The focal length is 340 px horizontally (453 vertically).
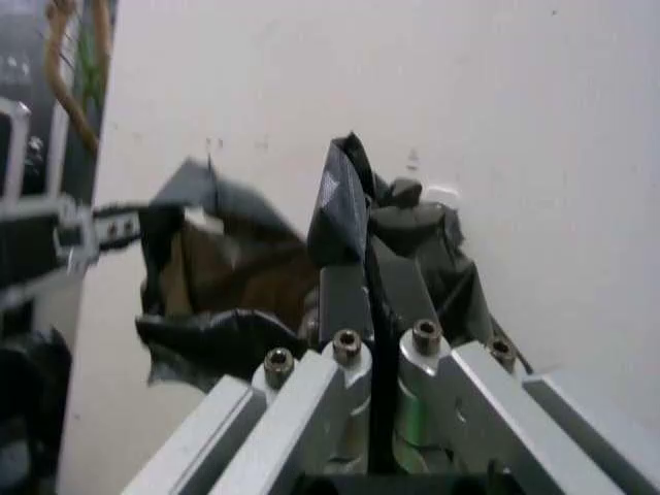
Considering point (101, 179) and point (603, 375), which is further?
point (101, 179)

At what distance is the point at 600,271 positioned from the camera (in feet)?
1.490

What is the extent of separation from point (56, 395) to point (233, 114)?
0.715 m

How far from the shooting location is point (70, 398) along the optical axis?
0.758m

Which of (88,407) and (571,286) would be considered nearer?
(571,286)

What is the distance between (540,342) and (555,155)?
0.204 meters

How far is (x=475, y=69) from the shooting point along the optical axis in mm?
521

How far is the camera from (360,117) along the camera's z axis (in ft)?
1.895

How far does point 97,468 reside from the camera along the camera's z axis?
0.722 meters

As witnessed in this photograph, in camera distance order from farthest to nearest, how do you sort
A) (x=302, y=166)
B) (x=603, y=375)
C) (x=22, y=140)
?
(x=22, y=140) > (x=302, y=166) > (x=603, y=375)

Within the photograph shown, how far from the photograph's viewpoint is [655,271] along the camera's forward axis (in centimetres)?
43.5

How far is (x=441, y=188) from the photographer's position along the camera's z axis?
52.7cm

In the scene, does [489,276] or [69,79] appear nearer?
[489,276]

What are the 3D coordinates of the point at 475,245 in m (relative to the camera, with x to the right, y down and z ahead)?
(0.226, -0.005, 0.506)

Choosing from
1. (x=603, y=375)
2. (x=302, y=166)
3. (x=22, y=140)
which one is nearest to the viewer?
(x=603, y=375)

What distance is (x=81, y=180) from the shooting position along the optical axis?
45.64 inches

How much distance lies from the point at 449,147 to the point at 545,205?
150mm

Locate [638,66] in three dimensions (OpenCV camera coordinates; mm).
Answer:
(427, -189, 454)

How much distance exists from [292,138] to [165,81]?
32.5 cm

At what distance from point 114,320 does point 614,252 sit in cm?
90.7

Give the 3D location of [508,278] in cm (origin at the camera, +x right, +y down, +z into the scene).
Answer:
(26.8, 3.1, 48.9)

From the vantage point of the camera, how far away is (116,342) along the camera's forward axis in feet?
2.375

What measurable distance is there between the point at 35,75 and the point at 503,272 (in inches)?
59.81
